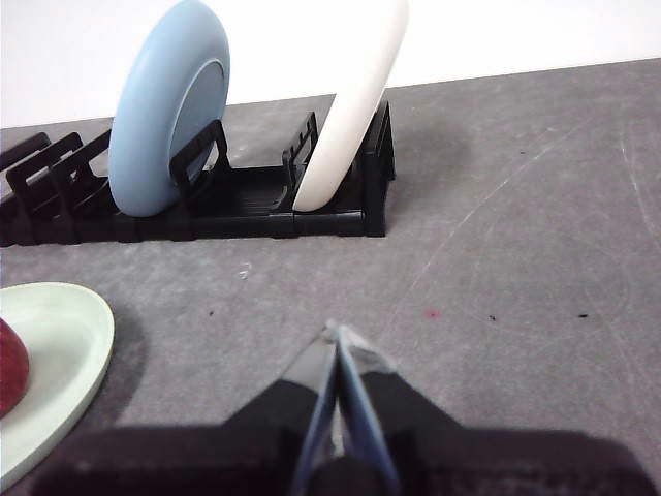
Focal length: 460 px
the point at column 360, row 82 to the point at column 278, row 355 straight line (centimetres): 18.2
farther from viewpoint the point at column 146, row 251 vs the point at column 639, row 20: point at column 639, row 20
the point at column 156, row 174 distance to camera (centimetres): 37.2
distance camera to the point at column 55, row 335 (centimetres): 33.8
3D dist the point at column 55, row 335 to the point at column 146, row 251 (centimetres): 11.1
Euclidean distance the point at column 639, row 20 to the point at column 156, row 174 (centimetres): 65.7
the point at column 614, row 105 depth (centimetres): 54.1
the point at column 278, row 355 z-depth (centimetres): 29.6
